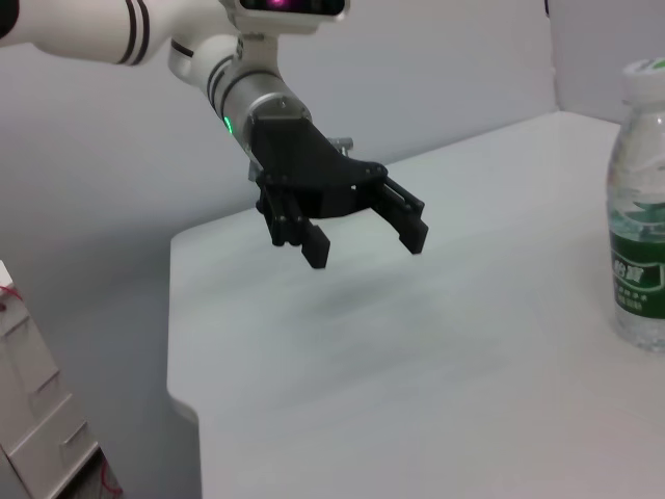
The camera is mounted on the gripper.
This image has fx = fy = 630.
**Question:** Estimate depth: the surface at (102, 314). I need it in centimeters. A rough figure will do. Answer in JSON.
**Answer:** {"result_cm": 89}

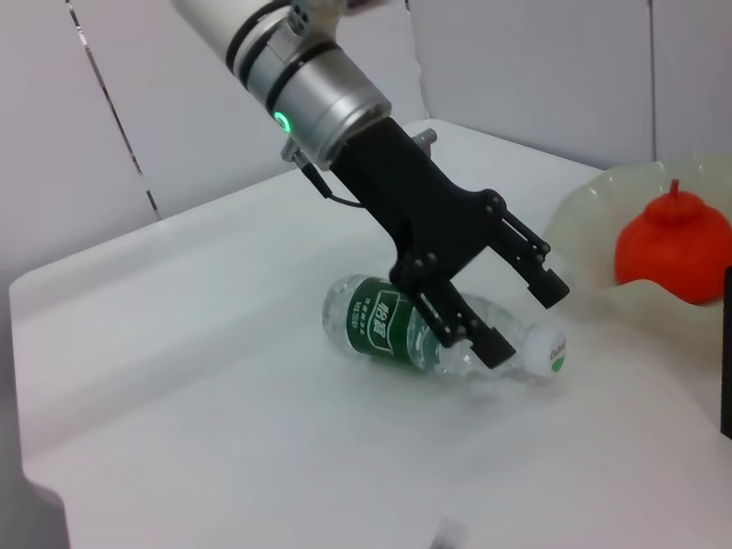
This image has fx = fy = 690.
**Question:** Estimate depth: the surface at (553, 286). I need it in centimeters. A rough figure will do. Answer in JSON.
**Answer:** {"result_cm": 41}

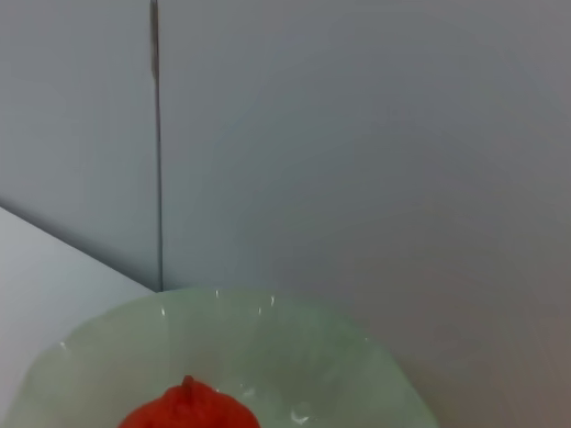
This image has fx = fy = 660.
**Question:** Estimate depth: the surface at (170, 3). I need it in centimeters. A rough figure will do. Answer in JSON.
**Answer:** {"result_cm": 39}

